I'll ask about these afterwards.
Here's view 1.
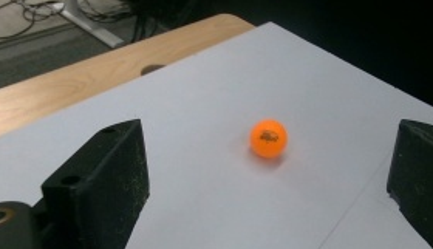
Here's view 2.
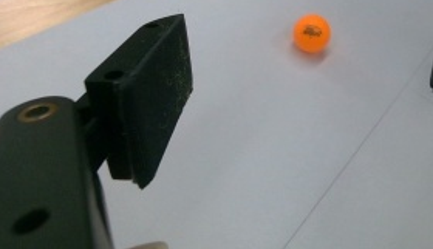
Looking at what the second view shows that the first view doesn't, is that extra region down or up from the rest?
down

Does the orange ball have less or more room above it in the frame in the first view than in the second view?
more

